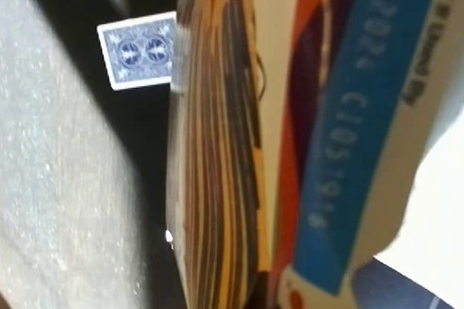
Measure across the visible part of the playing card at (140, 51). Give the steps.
Physical size ≈ 6.4 cm
Edge pixels: (135, 18), (146, 85)
Apparent size = sqrt((146 - 135)^2 + (85 - 18)^2) = 68 px
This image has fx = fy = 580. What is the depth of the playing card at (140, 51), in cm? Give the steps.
Distance from the camera = focal length * physical size / apparent size = 580 * 6.4 / 68 = 54.6 cm
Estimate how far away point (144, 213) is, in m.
0.672
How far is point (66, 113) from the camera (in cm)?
64.6
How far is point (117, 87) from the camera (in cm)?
60.6
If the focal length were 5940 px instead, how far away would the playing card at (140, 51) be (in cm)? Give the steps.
Distance from the camera = focal length * physical size / apparent size = 5940 * 6.4 / 68 = 559.1 cm
